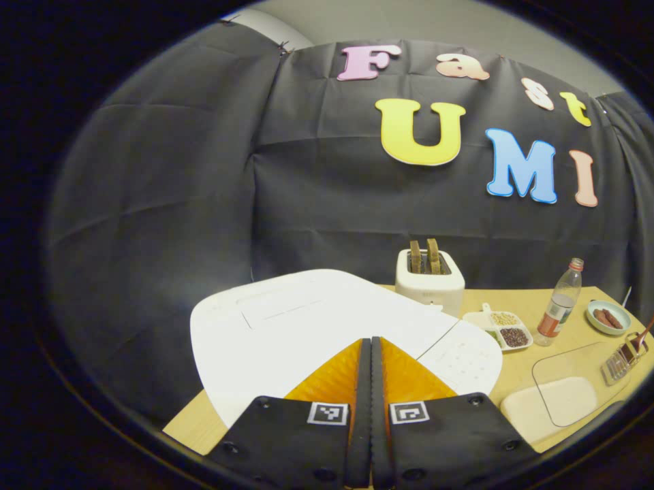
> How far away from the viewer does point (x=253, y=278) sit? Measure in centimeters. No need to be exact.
99 centimeters
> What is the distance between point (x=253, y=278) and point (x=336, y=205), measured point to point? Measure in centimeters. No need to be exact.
55 centimeters
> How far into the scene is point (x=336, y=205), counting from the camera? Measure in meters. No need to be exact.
0.80 meters
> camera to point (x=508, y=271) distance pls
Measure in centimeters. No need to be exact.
63 centimeters
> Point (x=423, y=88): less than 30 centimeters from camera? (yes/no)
no
